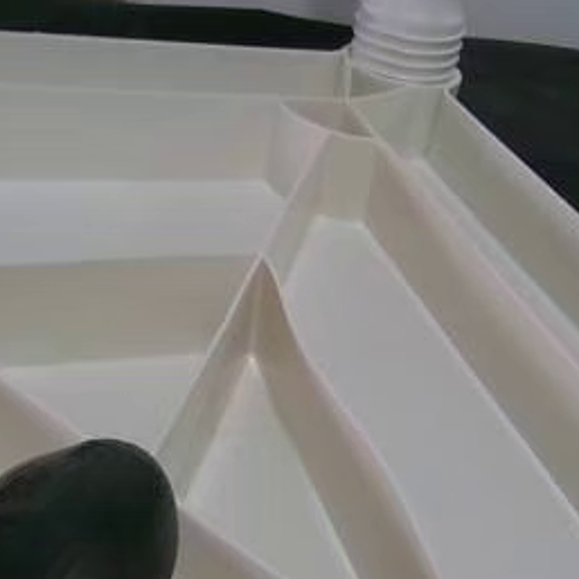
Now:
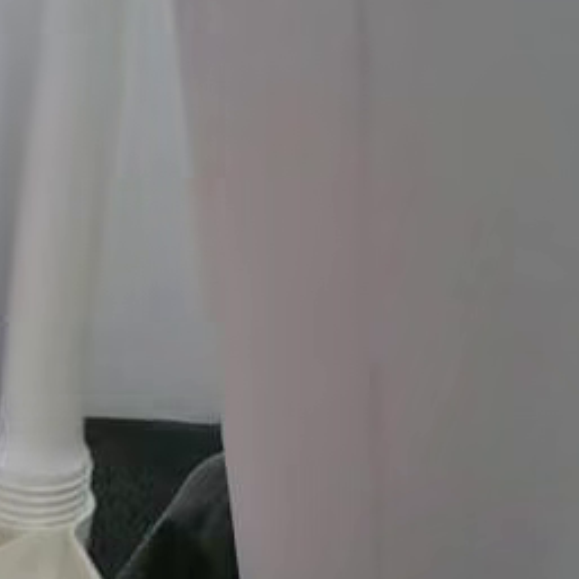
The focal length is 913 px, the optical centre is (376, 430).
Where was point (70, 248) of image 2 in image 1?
out of view
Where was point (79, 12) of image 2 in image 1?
out of view
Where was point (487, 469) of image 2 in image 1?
out of view
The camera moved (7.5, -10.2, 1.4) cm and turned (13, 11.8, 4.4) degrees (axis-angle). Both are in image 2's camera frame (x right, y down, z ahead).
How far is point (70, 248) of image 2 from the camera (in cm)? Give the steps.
Same point in image 1: out of view, so can't triangulate
Estimated depth ~ 37.3 cm
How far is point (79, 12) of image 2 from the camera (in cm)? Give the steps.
Same point in image 1: out of view, so can't triangulate
Estimated depth ~ 33.8 cm
